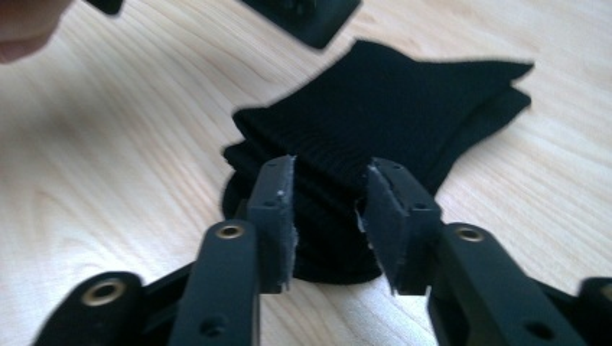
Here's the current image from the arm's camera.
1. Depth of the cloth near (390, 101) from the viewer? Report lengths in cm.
Estimated at 15.4 cm.
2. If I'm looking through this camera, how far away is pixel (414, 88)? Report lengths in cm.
Close to 16.1 cm.
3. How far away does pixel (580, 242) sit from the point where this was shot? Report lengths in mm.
The depth is 139 mm.
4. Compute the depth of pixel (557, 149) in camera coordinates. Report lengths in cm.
I'd estimate 16.7 cm.
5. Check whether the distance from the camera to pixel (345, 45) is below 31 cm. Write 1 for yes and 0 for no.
1
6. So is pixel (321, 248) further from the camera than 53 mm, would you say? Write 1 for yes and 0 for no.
1
